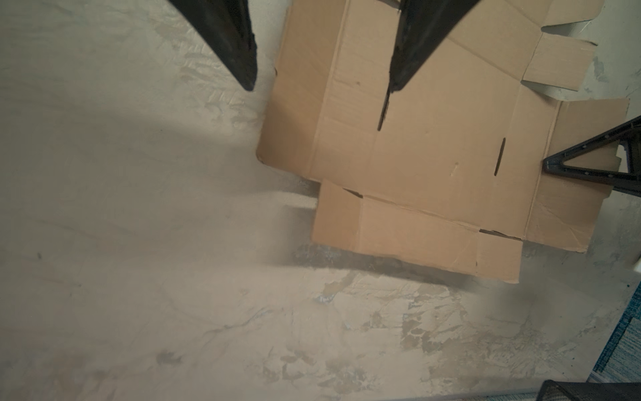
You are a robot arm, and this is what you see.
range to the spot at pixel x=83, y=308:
19.0 cm.
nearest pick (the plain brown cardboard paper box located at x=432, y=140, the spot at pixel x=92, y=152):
The spot at pixel x=92, y=152.
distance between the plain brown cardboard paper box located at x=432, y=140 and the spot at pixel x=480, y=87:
7.3 cm.
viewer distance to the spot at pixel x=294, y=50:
18.0 cm.
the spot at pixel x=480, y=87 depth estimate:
22.6 cm.
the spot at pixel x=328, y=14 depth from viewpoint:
18.1 cm.
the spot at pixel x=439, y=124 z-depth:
21.9 cm.
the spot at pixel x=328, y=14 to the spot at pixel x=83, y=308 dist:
30.5 cm.
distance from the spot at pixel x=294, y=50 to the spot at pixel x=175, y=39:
8.6 cm.
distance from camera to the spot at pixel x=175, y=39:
16.2 cm.
